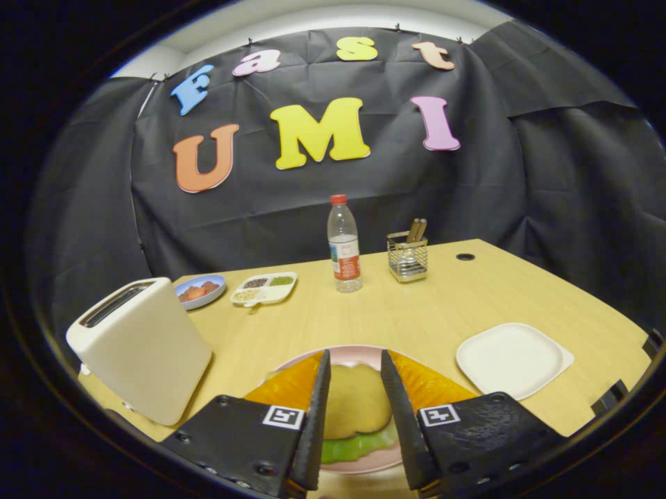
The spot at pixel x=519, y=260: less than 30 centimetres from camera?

nope

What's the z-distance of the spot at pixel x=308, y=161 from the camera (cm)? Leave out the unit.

76.8

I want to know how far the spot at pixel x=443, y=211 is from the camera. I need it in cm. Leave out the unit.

81.3

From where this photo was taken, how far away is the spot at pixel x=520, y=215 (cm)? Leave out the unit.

74.2

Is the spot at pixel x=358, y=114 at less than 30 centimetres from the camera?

nope

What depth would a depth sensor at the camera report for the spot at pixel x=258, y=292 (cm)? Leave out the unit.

51.9

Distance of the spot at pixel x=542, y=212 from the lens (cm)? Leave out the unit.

61.9

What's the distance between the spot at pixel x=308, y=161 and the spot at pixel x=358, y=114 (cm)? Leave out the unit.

29.6

